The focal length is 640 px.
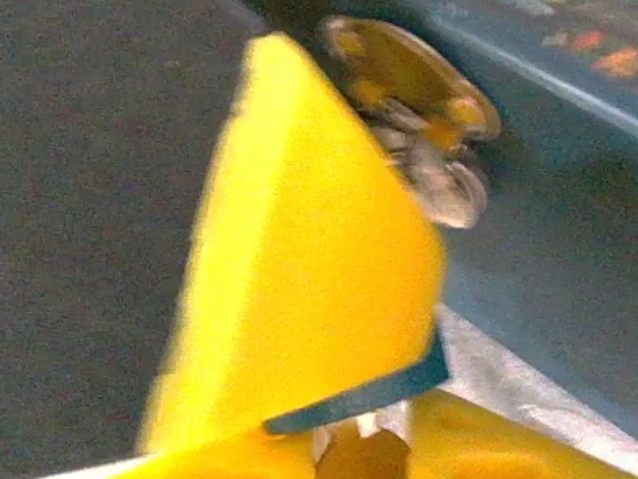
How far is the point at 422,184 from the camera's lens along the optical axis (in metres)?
0.088

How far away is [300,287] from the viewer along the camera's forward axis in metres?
0.058

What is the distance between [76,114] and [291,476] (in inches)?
1.73

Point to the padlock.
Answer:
(412,104)

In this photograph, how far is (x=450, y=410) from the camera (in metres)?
0.085

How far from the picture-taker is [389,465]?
0.267 feet

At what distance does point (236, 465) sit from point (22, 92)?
0.153 feet

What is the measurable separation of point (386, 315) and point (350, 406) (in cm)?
1.2

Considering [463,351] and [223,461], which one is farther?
[463,351]

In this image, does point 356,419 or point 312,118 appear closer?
point 312,118

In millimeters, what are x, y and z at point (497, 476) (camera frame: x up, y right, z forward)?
(-27, 20, 73)

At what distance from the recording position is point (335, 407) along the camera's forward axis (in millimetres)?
73

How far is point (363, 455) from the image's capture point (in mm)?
81

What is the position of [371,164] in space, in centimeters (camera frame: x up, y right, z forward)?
(0.7, 0.5, 6.3)

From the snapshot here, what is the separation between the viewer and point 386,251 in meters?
0.067

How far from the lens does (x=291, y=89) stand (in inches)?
2.14

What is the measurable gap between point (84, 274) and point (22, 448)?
1.3 centimetres

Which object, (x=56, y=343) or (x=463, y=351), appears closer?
(x=56, y=343)
